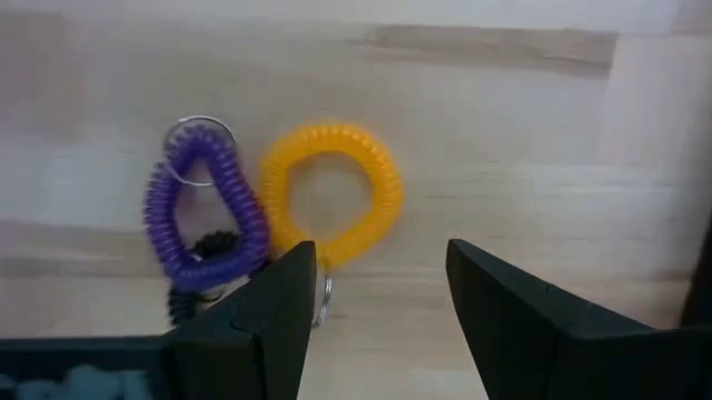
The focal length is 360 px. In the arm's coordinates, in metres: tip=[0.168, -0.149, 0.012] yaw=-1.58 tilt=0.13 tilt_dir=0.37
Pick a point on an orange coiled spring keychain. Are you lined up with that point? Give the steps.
Orange coiled spring keychain: pixel (332, 208)
Going straight down, the gripper lands at: (386, 232)
Error right in the picture ≈ -0.020 m
Error up in the picture ≈ 0.009 m
Picture right, in the arm's axes = (cos(yaw), sin(yaw)) = (cos(-1.58), sin(-1.58)) = (-0.009, -1.000)
Picture up, in the arm's axes = (-sin(yaw), cos(yaw)) = (1.000, -0.009)
Move = error right × picture right + error up × picture up = -0.020 × (-0.009, -1.000) + 0.009 × (1.000, -0.009) = (0.009, 0.020) m
Target = tip + move = (0.168, -0.149) + (0.009, 0.020) = (0.177, -0.129) m
Length of the move = √(0.009² + 0.020²) = 0.022 m
Lined up (within 0.02 m)? 0.022 ≥ 0.02, so no
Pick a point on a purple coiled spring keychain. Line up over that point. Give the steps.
Purple coiled spring keychain: pixel (203, 222)
Going straight down, the gripper lands at: (386, 232)
Error right in the picture ≈ -0.068 m
Error up in the picture ≈ 0.002 m
Picture right, in the arm's axes = (cos(yaw), sin(yaw)) = (cos(-1.58), sin(-1.58)) = (-0.009, -1.000)
Picture up, in the arm's axes = (-sin(yaw), cos(yaw)) = (1.000, -0.009)
Move = error right × picture right + error up × picture up = -0.068 × (-0.009, -1.000) + 0.002 × (1.000, -0.009) = (0.003, 0.068) m
Target = tip + move = (0.168, -0.149) + (0.003, 0.068) = (0.171, -0.081) m
Length of the move = √(0.003² + 0.068²) = 0.068 m
Already lined up (within 0.02 m)? 0.068 ≥ 0.02, so no
